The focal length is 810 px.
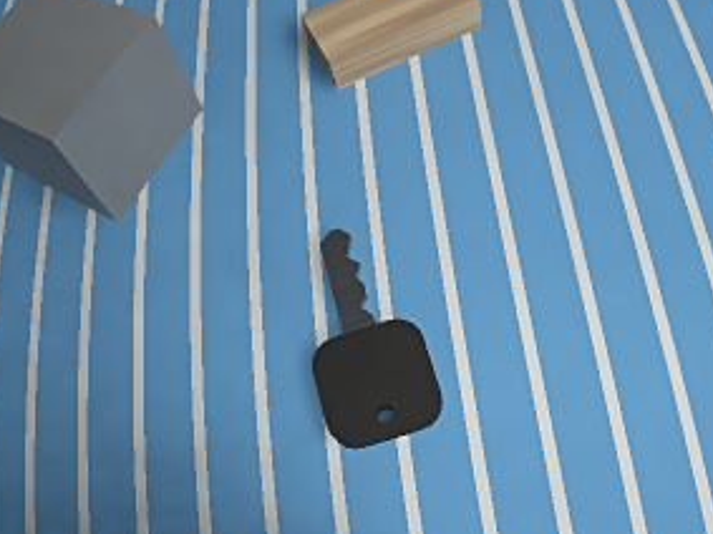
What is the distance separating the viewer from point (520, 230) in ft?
0.663

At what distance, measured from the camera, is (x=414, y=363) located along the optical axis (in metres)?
0.187

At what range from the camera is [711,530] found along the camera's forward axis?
0.160 metres

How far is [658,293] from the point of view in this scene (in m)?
0.188

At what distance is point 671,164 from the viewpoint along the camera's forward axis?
20.3cm

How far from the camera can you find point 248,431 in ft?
0.627

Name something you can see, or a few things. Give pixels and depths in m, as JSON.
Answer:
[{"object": "key", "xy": [371, 363], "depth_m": 0.189}, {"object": "block", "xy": [391, 21], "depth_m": 0.226}]
